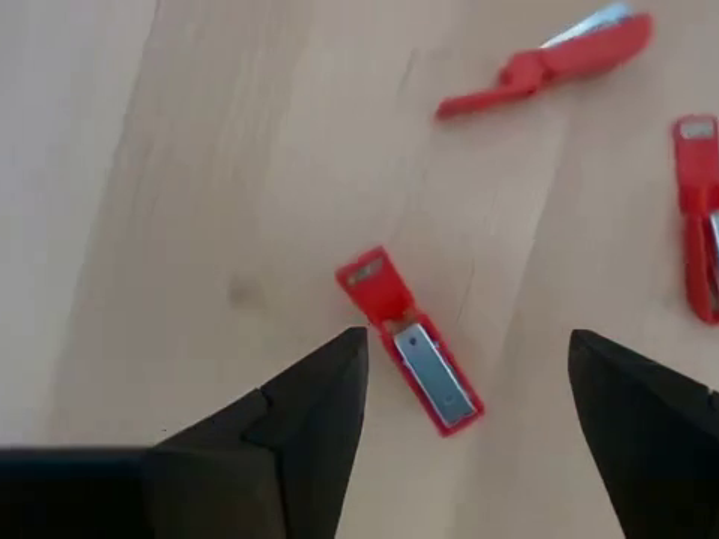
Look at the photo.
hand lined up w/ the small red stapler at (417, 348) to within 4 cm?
Yep.
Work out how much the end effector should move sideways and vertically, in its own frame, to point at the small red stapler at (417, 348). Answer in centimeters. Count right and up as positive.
(-1.4, -2.2)
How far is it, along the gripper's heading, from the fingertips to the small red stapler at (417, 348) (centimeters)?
4.0
